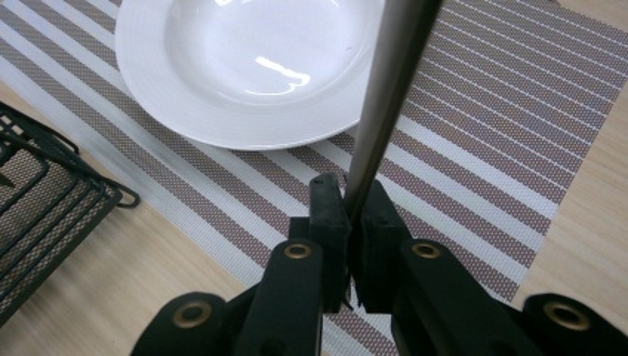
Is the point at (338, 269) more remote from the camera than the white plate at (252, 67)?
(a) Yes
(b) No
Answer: b
